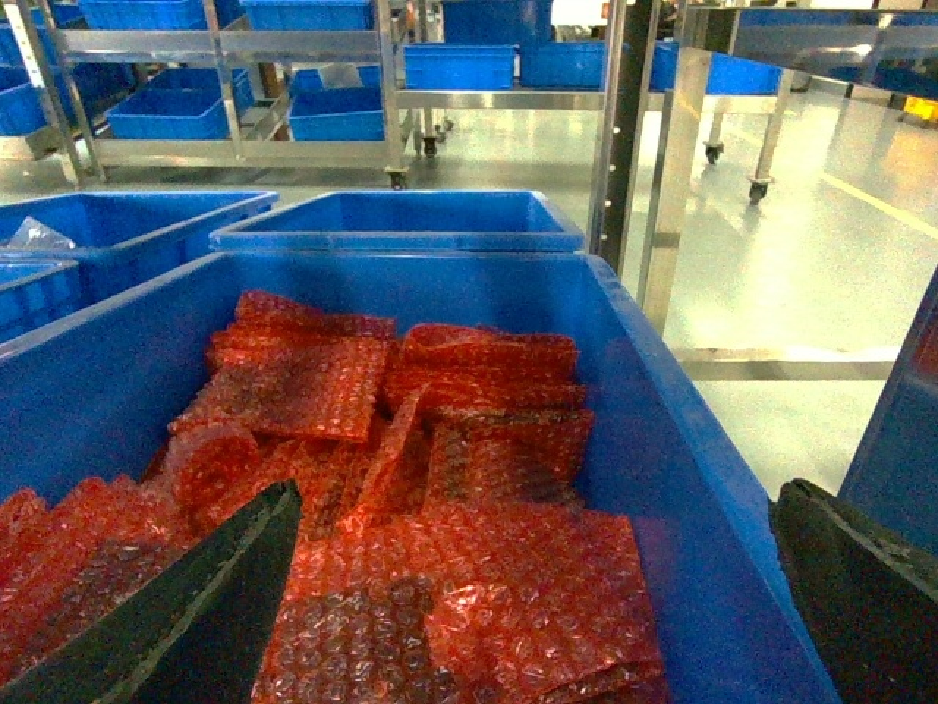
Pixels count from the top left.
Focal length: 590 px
**How far is the red bubble-wrap bags at (441, 486) from the end effector fingertips? Spell it out.**
Twenty-five centimetres

